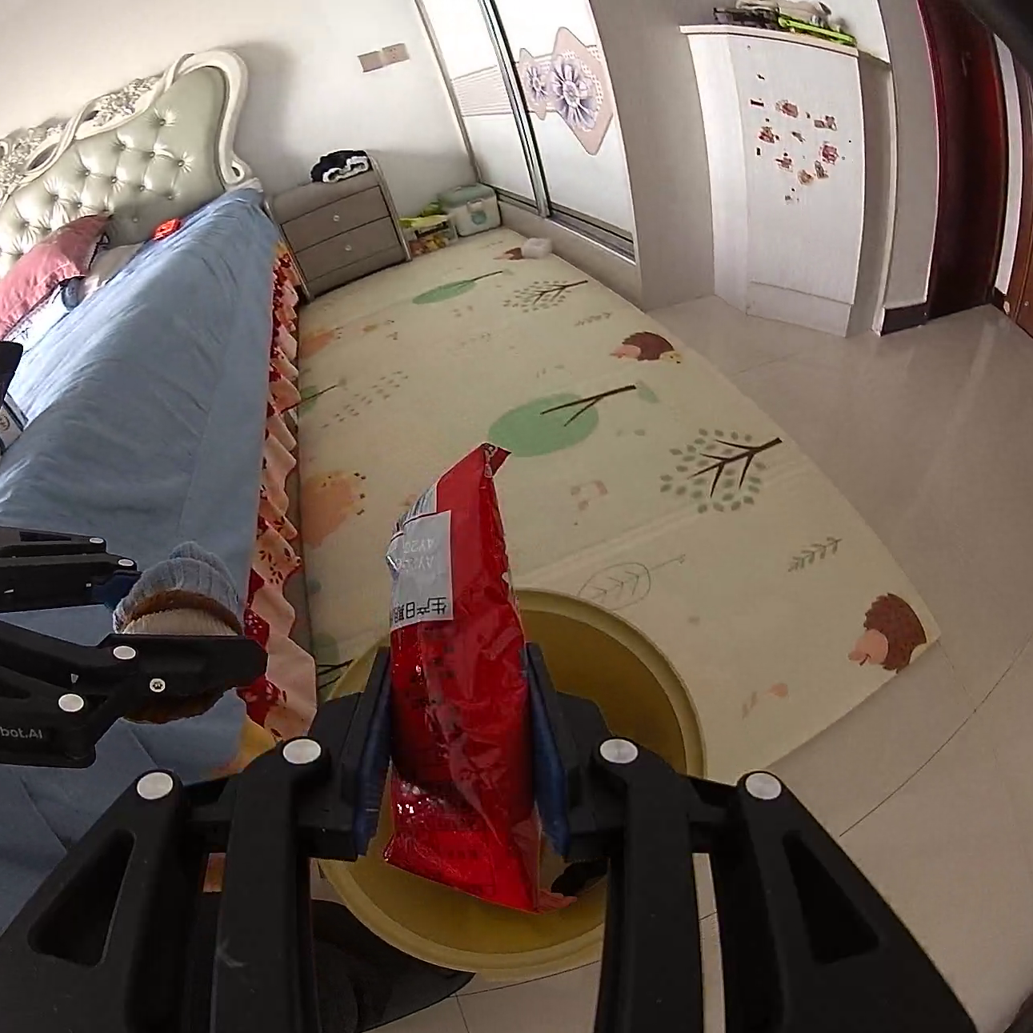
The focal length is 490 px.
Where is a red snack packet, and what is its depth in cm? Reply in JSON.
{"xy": [464, 705], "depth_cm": 9.6}
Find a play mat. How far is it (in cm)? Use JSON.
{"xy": [696, 449], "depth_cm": 75.4}
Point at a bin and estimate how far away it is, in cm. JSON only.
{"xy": [684, 721], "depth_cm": 28.5}
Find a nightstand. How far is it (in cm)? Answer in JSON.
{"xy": [344, 233], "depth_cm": 151.1}
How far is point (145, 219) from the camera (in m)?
1.363
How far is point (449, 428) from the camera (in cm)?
94.4
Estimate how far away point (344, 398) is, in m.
1.119
